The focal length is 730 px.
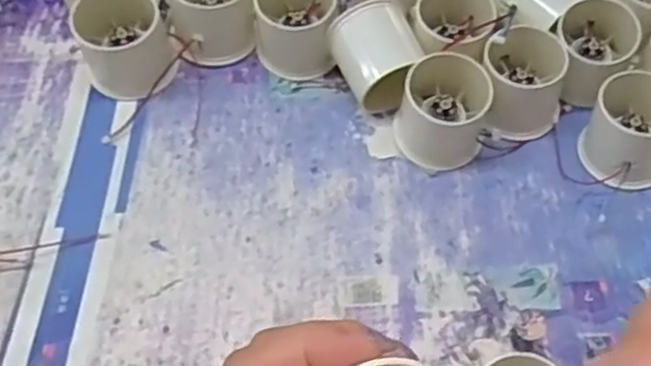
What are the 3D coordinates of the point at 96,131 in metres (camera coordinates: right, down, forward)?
(-0.140, -0.032, 0.471)

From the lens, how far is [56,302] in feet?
1.353

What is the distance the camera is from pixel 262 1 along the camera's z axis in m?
0.487

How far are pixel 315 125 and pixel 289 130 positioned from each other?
0.056 feet

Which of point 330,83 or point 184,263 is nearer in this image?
point 184,263

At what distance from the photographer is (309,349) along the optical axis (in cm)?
20.9

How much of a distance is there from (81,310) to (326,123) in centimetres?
17.9

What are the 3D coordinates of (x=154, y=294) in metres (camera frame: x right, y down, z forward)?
(-0.092, 0.061, 0.412)

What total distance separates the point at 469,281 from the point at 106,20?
28.5 centimetres

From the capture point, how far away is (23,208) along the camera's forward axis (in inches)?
17.65

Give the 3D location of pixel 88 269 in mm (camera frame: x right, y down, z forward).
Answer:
(-130, 47, 424)

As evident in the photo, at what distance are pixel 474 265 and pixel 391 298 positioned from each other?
5.2 cm

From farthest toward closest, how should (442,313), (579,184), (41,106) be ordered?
(41,106), (579,184), (442,313)

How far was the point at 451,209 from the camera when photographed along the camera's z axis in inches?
16.91

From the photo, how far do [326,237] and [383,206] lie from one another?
0.039 metres

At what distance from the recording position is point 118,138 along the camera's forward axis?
1.535 feet

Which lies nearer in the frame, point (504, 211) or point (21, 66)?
point (504, 211)

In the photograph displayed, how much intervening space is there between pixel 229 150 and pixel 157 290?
9.8 cm

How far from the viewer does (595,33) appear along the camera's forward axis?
0.470m

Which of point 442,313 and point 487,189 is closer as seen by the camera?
point 442,313

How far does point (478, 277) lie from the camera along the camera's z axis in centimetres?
40.5

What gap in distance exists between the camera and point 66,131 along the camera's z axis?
0.473 metres

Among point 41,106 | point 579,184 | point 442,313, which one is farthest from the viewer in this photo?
point 41,106
